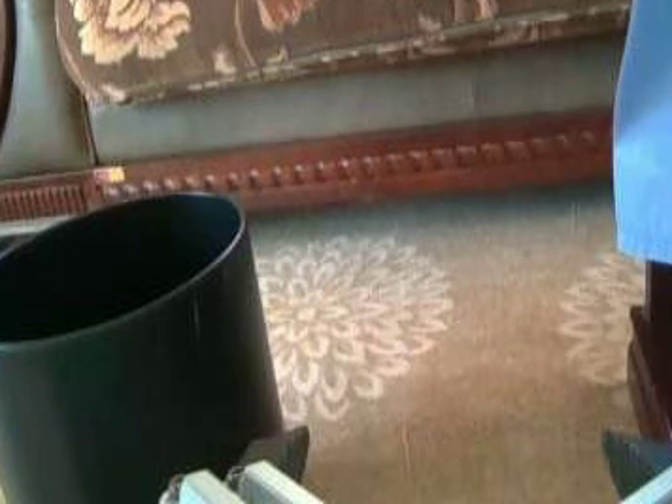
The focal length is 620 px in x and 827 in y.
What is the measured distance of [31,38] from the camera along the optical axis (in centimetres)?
108.2

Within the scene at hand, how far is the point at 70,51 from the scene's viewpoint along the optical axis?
1004 mm

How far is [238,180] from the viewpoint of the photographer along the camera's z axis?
1075 millimetres

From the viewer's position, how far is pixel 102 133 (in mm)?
1121

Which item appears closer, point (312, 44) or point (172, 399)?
point (172, 399)

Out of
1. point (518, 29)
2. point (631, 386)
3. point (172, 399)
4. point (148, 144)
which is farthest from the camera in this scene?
point (148, 144)

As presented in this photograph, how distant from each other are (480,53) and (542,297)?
0.968ft

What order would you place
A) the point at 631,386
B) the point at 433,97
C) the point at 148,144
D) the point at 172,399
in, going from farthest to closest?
the point at 148,144, the point at 433,97, the point at 631,386, the point at 172,399

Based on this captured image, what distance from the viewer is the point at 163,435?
43.6cm

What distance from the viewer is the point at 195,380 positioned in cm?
44.1

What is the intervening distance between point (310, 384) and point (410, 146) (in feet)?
1.149

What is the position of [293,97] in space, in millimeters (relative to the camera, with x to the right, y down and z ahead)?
(-66, -189, 1014)

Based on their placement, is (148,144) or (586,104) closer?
(586,104)

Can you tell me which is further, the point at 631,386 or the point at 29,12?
the point at 29,12

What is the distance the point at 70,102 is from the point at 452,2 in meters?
0.670

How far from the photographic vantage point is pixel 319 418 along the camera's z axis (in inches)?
29.71

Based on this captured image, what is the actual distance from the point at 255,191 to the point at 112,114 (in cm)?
26.4

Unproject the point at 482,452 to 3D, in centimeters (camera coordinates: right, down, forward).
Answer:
(15.9, 16.2, 64.9)

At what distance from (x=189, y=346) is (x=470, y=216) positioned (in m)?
0.762

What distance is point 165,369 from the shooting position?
0.427m

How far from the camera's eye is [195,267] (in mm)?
611

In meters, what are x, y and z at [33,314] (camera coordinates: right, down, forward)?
(-0.253, 0.039, 0.557)

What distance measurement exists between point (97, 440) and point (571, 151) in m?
0.763
